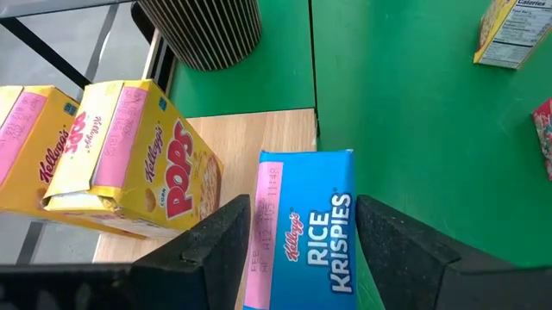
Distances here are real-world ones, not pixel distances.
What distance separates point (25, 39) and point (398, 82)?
1.100ft

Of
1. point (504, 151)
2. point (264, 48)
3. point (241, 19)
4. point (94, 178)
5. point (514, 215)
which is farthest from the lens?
point (264, 48)

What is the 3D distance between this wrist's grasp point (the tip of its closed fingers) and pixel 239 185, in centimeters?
14.5

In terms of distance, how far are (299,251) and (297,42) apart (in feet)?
1.056

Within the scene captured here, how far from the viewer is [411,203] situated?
26.0cm

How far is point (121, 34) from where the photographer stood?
1624 mm

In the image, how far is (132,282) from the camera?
1.40 inches

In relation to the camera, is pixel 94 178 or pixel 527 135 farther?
pixel 527 135

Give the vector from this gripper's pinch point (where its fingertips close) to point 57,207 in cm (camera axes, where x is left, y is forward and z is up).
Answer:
(11.3, 1.9, -0.4)

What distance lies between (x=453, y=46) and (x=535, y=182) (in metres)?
0.169

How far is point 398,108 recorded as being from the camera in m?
0.301

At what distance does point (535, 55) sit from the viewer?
0.298m

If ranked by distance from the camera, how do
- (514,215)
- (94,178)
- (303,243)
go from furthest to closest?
(514,215)
(94,178)
(303,243)

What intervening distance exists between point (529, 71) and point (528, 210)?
154 mm

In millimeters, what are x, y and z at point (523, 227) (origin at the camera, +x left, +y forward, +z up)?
(-210, 237, -60)

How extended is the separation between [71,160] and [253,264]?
101 mm

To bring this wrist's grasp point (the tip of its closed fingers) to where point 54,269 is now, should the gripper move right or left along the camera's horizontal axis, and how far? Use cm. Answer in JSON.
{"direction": "left", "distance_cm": 3.9}

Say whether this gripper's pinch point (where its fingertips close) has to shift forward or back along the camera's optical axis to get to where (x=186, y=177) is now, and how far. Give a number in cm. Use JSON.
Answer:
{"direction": "forward", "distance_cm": 7.6}

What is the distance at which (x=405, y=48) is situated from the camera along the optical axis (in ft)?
1.083

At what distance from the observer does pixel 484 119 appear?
28.0 cm

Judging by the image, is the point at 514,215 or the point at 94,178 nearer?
the point at 94,178

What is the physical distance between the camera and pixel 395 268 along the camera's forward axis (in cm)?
7.4

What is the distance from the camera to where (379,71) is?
1.061ft

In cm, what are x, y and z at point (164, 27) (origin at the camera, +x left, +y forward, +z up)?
(12.9, 31.2, 14.6)

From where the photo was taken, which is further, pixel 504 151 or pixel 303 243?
pixel 504 151

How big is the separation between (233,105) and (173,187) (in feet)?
0.611

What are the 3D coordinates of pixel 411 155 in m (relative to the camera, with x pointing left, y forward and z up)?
(-0.134, 0.278, 0.002)
